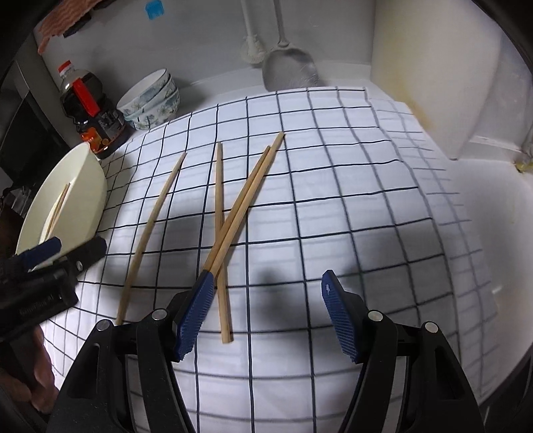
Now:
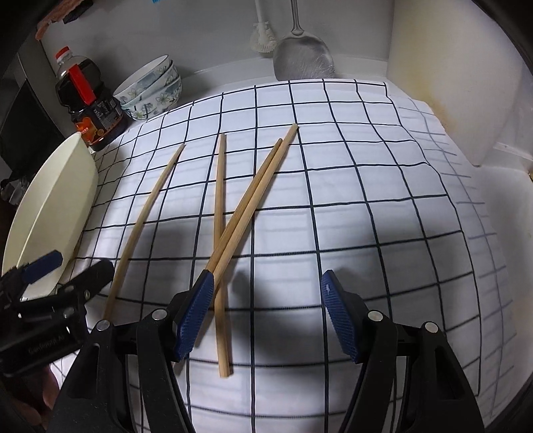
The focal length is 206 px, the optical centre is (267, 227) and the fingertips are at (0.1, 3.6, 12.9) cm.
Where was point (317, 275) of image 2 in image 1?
[299, 257]
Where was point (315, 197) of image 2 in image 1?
[298, 194]
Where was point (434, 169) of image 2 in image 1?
[407, 165]
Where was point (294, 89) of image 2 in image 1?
[281, 99]
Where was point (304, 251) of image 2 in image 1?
[289, 238]
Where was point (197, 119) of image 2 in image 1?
[195, 129]
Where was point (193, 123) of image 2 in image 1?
[193, 133]
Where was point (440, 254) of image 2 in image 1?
[409, 237]
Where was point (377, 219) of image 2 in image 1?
[350, 210]
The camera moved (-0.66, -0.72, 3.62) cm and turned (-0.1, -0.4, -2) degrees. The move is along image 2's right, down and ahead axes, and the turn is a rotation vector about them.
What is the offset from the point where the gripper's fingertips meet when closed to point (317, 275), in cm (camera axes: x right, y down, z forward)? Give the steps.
Same point in image 1: (299, 257)
Lens distortion: small
With the camera's turn undone = (299, 257) rotated by (0.1, 0.4, 2) degrees = (299, 258)
Parallax in x = 299 - 317 = -18 px
Pixels from centre = 299 - 267 = 32 px
Depth = (focal length * move right - pixels from centre * move ahead) / parallax = (206 * (-0.66) - 32 * 3.62) / (-18) = (-135.96 - 115.84) / (-18) = -251.8 / (-18) = 14.0 cm
Right of the camera ~ 3.6 cm
Down from the camera ~ 3.4 cm
Offset = (right, down, depth) - fingertips = (3.6, 3.4, 14.0) - (0.1, 3.6, 12.9) = (3.5, -0.2, 1.1) cm
Between the fingers? maybe
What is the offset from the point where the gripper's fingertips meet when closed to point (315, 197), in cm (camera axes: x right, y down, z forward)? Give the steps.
Same point in image 1: (298, 194)
Lens distortion: too large to triangulate
Depth by eye ~ 16.5 cm
Right of the camera ~ 4.0 cm
Down from the camera ~ -2.5 cm
Offset = (right, down, depth) - fingertips = (4.0, -2.5, 16.5) - (0.1, 3.6, 12.9) = (3.9, -6.1, 3.6) cm
Between the fingers? no
